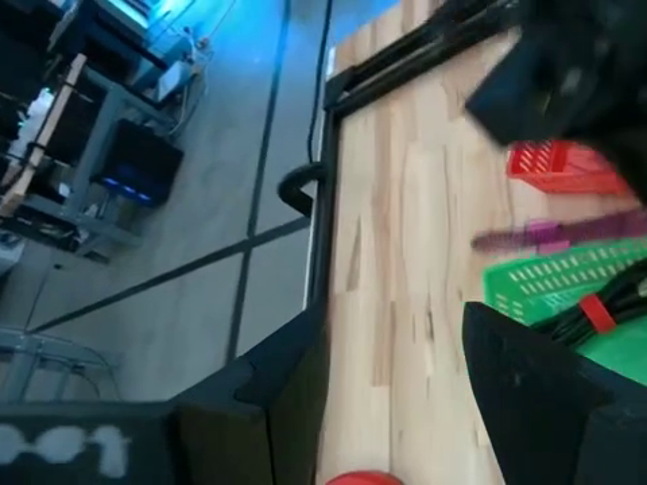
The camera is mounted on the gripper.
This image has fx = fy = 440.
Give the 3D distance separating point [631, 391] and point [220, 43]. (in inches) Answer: Approx. 182.0 in.
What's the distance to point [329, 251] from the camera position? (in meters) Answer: Approx. 0.590 m.
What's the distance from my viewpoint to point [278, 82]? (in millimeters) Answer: Approx. 2986 mm.
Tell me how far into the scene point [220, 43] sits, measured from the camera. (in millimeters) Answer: Approx. 4165 mm.
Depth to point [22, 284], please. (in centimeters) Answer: Approx. 519.8 cm.
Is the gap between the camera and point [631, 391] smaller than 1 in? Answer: No.
